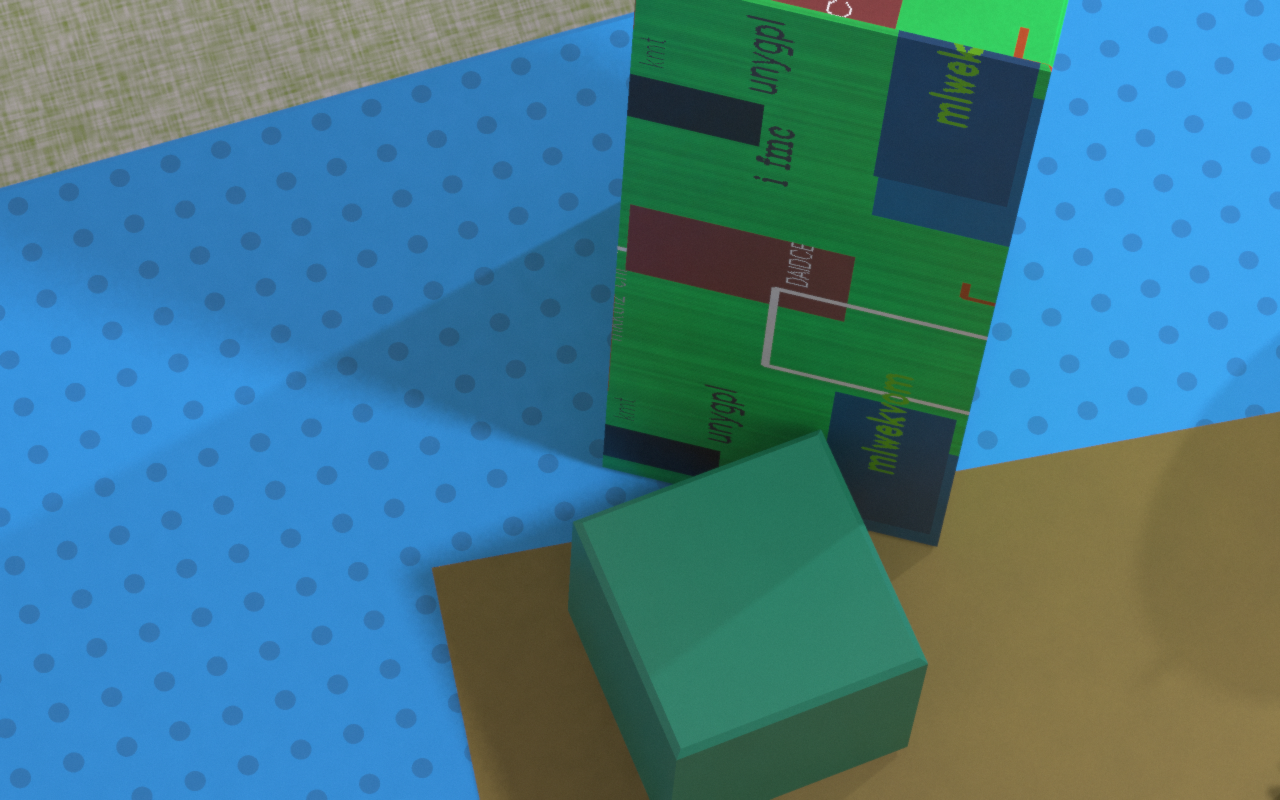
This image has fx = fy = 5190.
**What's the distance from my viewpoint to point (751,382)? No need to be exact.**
39 inches.

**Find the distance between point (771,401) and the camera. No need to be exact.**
40 inches.

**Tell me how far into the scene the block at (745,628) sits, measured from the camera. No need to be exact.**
39 inches.

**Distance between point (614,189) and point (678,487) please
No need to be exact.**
4 inches.

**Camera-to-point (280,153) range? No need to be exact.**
43 inches.

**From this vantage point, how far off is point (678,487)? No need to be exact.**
40 inches.

